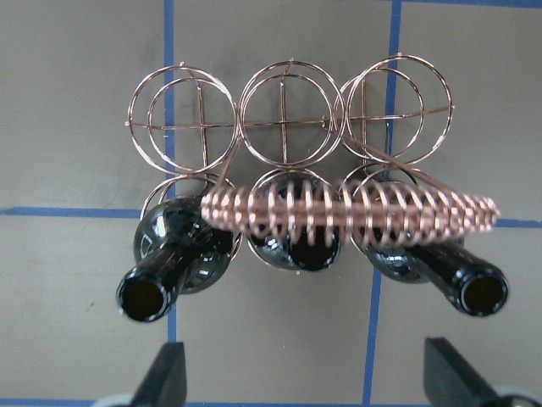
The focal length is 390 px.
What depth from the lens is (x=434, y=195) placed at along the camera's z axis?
122mm

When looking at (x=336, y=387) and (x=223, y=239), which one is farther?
(x=336, y=387)

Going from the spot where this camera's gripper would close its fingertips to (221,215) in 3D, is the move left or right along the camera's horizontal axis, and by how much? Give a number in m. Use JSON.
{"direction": "left", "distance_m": 0.028}

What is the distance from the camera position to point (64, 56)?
409 millimetres

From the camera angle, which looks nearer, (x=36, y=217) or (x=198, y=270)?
(x=198, y=270)

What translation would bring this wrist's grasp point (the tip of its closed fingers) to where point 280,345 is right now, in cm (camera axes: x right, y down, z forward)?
(-0.5, 11.2, 30.8)

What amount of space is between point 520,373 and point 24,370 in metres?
0.606

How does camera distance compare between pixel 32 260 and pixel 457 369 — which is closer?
pixel 457 369

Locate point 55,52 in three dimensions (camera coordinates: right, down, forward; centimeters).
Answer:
(-23.1, -15.6, 40.8)

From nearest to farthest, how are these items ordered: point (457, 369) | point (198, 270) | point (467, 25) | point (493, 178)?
point (457, 369), point (198, 270), point (467, 25), point (493, 178)

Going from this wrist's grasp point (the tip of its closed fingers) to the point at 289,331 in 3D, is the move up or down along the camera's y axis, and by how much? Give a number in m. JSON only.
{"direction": "down", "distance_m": 0.095}

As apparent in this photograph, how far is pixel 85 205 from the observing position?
17.13 inches

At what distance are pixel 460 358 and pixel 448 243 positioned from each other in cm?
12.4

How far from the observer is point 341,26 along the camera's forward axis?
411 mm

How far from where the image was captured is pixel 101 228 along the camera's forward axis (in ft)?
1.443

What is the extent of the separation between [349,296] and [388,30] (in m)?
0.297

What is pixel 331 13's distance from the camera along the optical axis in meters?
0.409

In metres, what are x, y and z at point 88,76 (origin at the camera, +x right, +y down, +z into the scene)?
(-0.198, -0.131, 0.413)

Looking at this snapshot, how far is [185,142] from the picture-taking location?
427 millimetres

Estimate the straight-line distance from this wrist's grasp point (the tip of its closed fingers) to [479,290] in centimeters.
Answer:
9.8

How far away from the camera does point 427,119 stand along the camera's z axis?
43.0 centimetres

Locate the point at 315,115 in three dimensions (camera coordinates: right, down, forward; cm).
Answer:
(4.3, -9.2, 42.4)

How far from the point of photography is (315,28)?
41.1cm

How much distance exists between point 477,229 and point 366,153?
0.310 meters

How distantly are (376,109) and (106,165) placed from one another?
30.2cm

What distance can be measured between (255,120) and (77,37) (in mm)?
203

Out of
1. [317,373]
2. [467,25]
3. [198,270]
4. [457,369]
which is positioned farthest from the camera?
[317,373]
